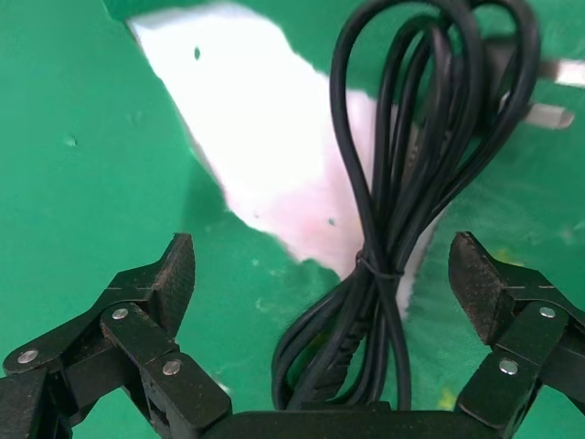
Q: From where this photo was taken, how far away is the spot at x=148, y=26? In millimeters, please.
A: 175 millimeters
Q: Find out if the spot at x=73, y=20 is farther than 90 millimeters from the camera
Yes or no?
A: yes
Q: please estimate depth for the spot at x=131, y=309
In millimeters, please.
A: 107 millimeters
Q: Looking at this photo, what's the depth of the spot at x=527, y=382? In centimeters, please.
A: 7.8 centimeters
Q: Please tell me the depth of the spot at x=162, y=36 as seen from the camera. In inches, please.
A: 6.9 inches
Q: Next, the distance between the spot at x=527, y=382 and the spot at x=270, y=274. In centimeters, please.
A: 12.3 centimeters
